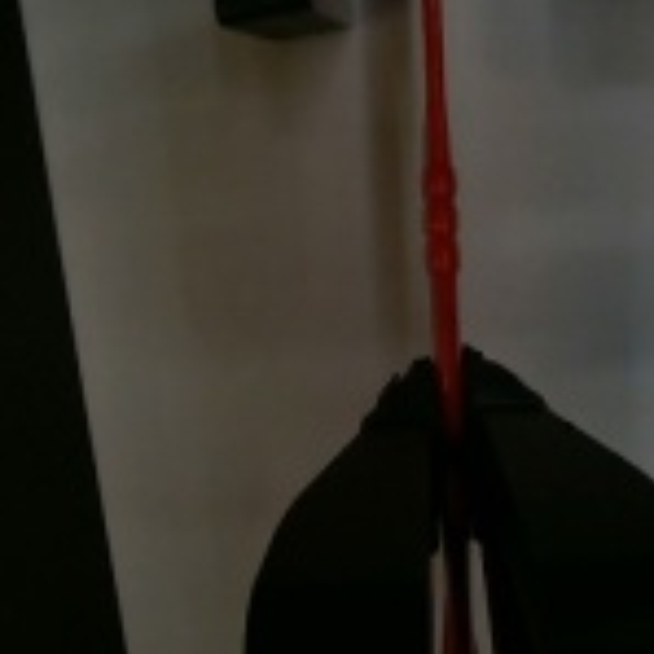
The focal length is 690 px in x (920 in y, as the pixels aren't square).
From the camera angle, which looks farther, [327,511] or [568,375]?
[568,375]

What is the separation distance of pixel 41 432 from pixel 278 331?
0.249 feet

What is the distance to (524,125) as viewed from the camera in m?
0.157

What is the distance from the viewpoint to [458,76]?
0.159 m

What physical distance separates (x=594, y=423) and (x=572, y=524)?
9.5 centimetres

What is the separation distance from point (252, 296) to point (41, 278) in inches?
2.38

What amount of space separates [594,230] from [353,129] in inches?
2.41

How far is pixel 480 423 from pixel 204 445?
0.356 ft

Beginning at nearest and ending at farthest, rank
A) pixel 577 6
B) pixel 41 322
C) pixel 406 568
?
pixel 406 568 → pixel 577 6 → pixel 41 322

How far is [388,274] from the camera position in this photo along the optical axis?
0.173 metres

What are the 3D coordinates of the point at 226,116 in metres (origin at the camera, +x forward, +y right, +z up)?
(0.176, -0.025, 0.040)

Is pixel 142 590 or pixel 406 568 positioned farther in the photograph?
pixel 142 590

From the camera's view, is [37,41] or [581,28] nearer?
[581,28]

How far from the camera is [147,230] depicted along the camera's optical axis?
188 millimetres

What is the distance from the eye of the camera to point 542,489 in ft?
0.281

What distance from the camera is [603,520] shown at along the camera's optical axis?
7.8cm

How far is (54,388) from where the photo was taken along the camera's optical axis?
20.4 centimetres

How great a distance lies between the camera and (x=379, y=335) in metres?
0.176

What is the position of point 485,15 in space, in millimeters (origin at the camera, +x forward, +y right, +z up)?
(155, 37, 54)

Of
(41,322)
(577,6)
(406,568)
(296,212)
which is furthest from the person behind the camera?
(41,322)

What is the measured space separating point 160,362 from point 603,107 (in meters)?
0.125

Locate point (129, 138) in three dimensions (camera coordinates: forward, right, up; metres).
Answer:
(0.184, -0.050, 0.036)

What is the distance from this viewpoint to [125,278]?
7.55 inches
